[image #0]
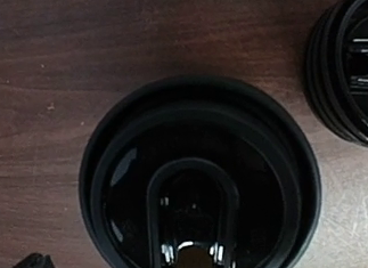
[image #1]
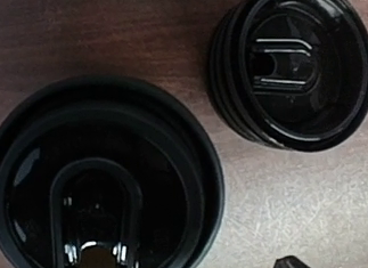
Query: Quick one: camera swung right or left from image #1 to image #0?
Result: left
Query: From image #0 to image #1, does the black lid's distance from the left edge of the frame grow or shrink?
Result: shrink
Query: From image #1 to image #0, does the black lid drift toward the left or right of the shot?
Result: right
